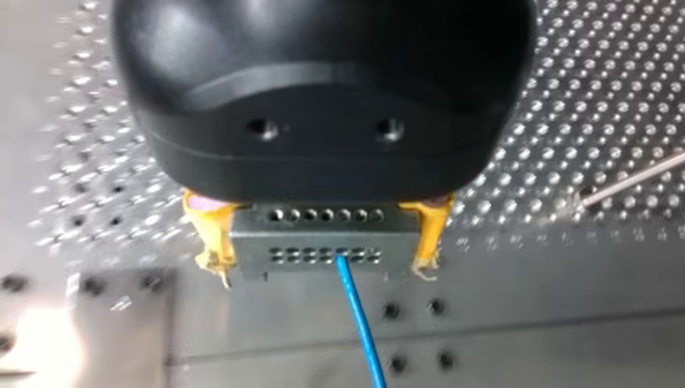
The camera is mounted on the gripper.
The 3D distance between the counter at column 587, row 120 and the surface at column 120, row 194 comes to 34.8 centimeters.
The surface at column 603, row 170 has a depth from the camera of 37.4 centimeters.
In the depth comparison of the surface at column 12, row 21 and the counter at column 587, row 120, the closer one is the surface at column 12, row 21.
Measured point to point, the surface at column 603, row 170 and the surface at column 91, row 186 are 36.1 centimeters apart.
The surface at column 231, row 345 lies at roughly 27.7 centimeters from the camera.
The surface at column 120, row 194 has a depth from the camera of 29.5 centimeters.
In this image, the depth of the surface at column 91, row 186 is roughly 29.3 centimeters.
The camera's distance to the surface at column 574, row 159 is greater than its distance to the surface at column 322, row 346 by 8.6 centimeters.
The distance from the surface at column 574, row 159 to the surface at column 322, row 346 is 23.8 centimeters.
